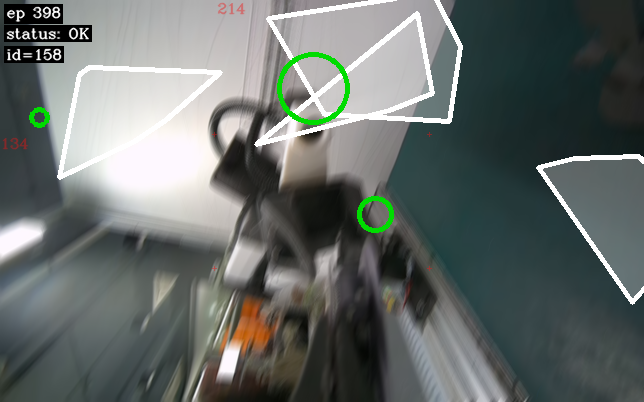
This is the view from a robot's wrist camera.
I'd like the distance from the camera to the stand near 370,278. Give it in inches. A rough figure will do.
Roughly 4 inches
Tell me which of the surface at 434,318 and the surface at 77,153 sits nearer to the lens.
The surface at 434,318
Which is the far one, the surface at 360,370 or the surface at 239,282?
The surface at 239,282
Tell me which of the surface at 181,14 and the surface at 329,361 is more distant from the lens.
The surface at 181,14
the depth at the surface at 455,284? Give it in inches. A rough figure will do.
Roughly 13 inches
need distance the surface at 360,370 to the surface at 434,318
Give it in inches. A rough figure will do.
Roughly 15 inches
